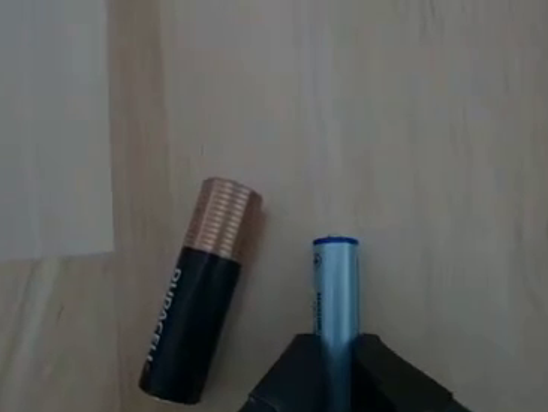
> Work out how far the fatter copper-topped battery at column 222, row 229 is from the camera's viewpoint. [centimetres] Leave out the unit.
10.2
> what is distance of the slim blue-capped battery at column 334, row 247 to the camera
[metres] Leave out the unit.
0.102
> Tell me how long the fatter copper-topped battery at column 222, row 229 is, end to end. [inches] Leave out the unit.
1.8
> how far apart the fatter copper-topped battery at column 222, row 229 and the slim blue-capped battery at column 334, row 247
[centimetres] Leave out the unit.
2.4
